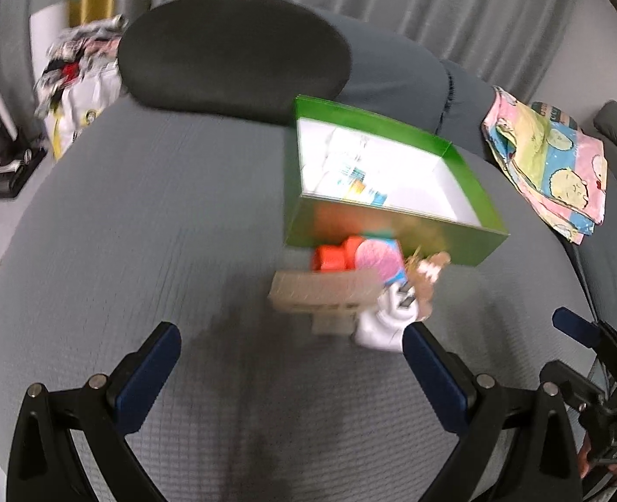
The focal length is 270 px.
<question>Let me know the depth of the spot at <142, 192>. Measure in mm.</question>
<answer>239 mm.</answer>
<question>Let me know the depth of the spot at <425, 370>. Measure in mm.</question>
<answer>85 mm.</answer>
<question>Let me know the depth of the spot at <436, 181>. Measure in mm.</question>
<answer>405 mm.</answer>
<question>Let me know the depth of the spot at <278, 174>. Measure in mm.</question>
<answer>310 mm.</answer>
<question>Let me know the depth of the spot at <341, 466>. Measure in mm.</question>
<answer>145 mm.</answer>
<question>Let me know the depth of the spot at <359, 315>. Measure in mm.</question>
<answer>201 mm.</answer>
